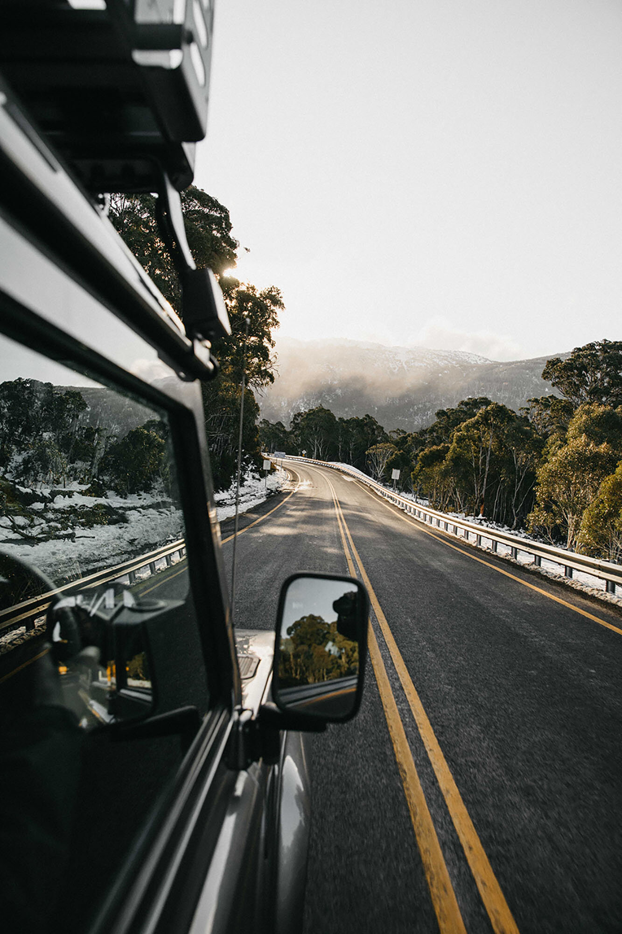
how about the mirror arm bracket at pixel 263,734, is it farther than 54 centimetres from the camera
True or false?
True
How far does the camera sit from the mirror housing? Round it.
Approximately 97 centimetres
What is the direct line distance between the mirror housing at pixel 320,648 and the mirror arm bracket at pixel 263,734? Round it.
Approximately 17 centimetres
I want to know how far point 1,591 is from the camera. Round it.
Approximately 92 centimetres
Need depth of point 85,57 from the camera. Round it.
Approximately 78 centimetres
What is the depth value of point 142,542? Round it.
Approximately 91 centimetres
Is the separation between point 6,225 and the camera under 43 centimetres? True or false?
False
